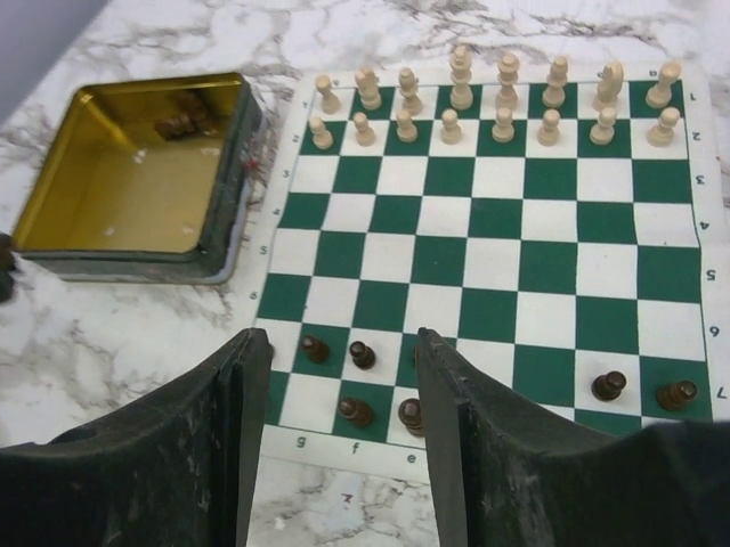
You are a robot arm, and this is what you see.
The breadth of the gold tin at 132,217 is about 0.18 m.
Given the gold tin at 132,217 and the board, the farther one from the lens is the gold tin.
